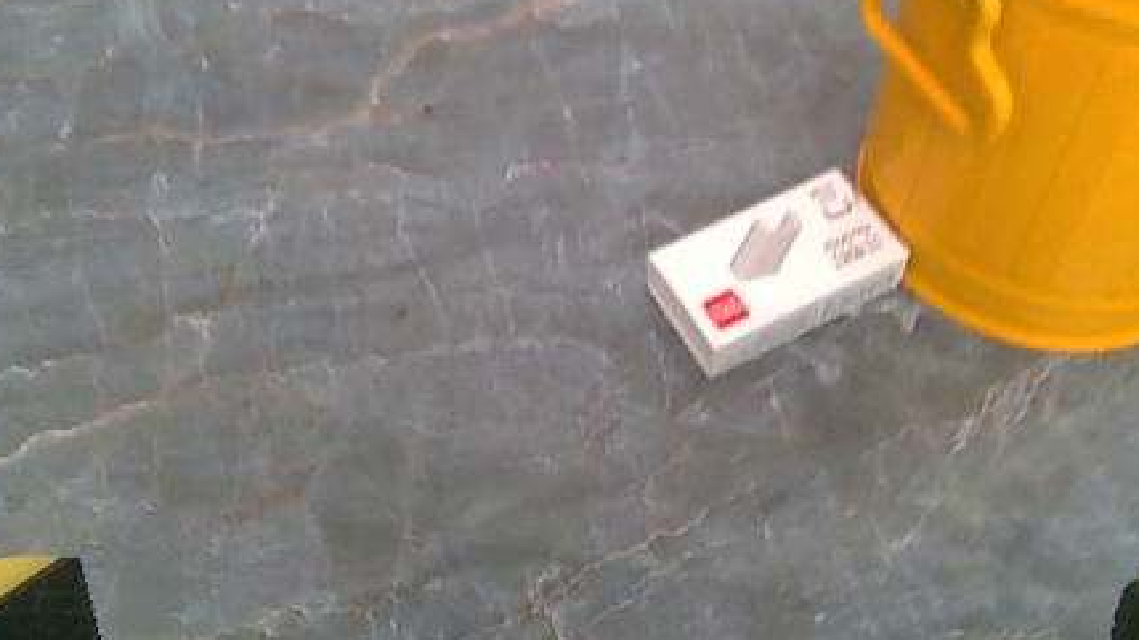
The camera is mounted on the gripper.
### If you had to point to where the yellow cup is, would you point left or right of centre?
right

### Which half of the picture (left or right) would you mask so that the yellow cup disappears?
right

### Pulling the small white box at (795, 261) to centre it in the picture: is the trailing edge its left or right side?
right

